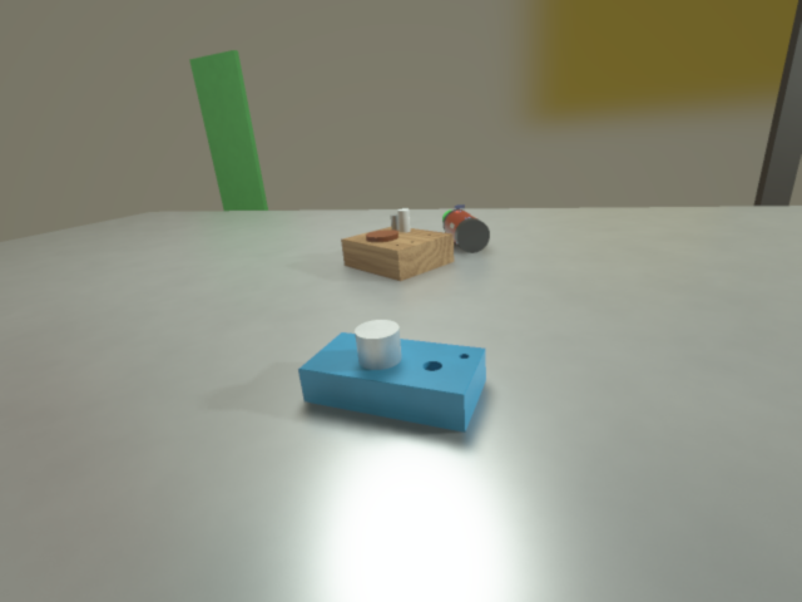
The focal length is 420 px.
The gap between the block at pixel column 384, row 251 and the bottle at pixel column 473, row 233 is 28 mm.
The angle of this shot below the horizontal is 21°.
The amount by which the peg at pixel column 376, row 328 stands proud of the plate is 21 mm.
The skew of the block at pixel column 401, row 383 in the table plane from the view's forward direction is 66°.
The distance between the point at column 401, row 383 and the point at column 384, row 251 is 274 mm.
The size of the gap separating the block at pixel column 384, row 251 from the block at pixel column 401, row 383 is 184 mm.
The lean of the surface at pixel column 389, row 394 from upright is 0°.
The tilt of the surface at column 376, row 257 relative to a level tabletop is 90°.
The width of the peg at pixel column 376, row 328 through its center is 27 mm.
